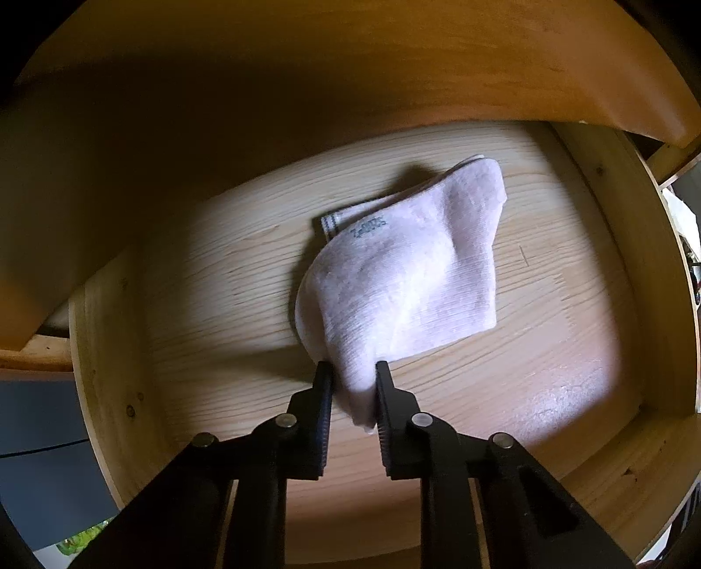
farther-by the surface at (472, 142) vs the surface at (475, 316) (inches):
0.9
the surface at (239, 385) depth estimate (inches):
5.2
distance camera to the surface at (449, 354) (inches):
5.0
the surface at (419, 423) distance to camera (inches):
3.0
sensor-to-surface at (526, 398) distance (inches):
4.7
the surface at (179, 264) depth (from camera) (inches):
5.7
